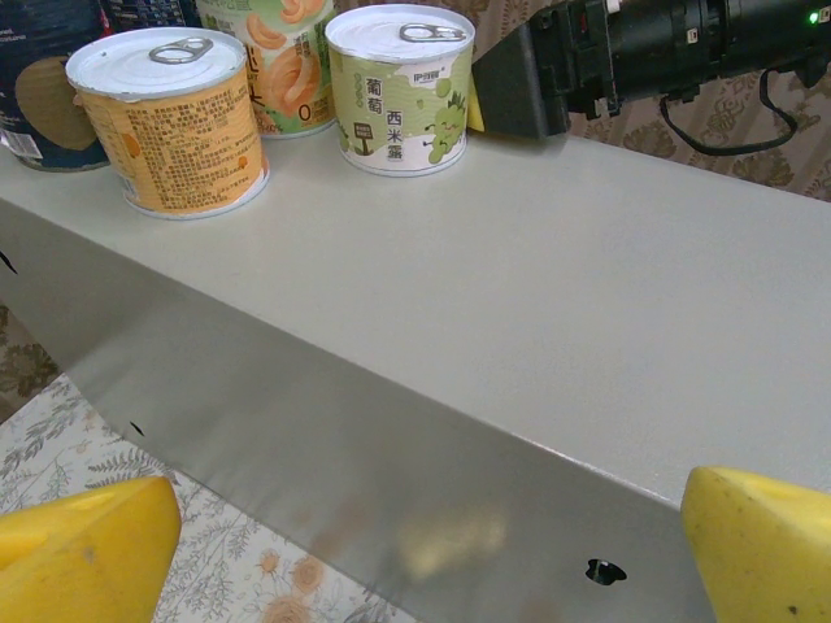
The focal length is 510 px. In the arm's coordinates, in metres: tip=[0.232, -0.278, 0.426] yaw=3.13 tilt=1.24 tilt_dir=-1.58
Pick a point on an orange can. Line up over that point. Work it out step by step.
Orange can: pixel (169, 120)
Spot straight below the gripper: (427, 596)
Offset right in the image ≈ -0.107 m
Offset up in the image ≈ 0.163 m
Image right, in the arm's axes = (cos(yaw), sin(yaw)) = (cos(3.13), sin(3.13)) = (-1.000, 0.012)
Image up, in the arm's axes = (-sin(yaw), cos(yaw)) = (-0.012, -1.000)
Move = offset right × image right + offset up × image up = -0.107 × (-1.000, 0.012) + 0.163 × (-0.012, -1.000) = (0.105, -0.164) m
Goal = tip + move = (0.232, -0.278) + (0.105, -0.164) = (0.337, -0.442) m
Length of the move = √(0.105² + (-0.164)²) = 0.195 m
Already lined up (within 0.02 m)? 0.195 ≥ 0.02, so no
